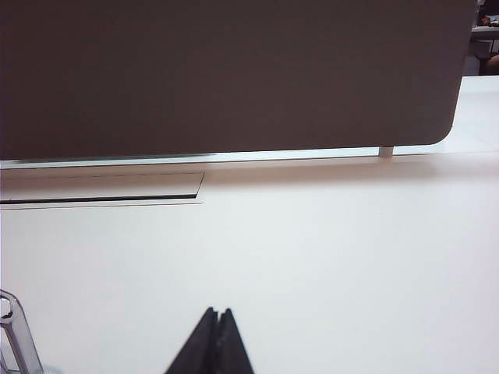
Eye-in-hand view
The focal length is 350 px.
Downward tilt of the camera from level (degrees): 26
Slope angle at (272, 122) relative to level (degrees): 84
